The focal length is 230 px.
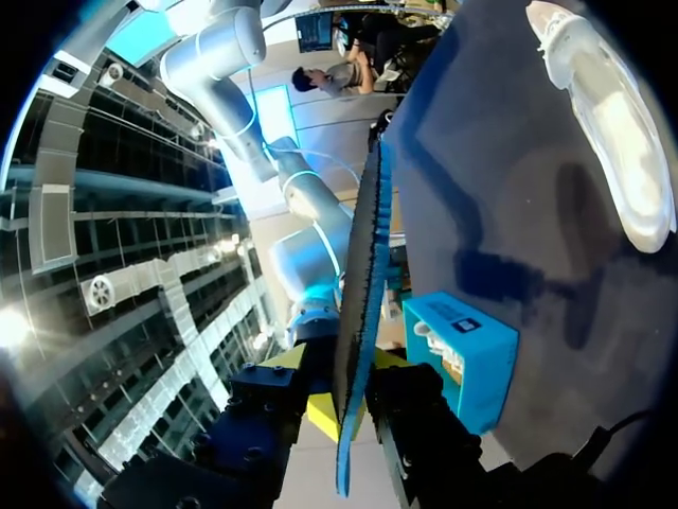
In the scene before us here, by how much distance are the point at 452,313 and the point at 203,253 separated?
6236 mm

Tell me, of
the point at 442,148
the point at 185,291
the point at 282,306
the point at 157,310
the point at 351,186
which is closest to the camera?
the point at 442,148

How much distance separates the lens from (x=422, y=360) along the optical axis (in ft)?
2.266

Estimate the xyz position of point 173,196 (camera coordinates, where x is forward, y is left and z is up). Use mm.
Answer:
(4316, 4065, 1565)

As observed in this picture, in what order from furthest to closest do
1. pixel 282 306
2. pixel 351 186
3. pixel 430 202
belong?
pixel 282 306
pixel 351 186
pixel 430 202

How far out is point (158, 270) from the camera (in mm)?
3658

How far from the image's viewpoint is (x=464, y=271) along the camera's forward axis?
0.513 m

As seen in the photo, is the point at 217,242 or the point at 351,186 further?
the point at 217,242

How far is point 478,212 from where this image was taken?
0.408m

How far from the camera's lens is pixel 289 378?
3.01 inches

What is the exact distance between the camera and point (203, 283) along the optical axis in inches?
209.94

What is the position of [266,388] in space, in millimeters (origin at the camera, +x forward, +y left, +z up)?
(70, 26, -48)

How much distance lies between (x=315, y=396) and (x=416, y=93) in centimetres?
71.8

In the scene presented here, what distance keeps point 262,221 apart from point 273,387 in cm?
234.8

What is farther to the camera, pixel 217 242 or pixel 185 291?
pixel 217 242

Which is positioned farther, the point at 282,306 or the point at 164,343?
the point at 164,343

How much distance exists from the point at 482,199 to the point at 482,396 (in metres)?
0.404

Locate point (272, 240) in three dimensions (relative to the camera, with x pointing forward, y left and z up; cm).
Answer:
(231.8, 68.5, 20.9)

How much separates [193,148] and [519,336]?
745.3 cm

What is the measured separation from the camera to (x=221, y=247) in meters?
6.298

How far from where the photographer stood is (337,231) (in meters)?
0.391

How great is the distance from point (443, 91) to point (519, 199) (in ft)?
1.029

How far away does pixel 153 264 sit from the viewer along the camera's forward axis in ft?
11.593
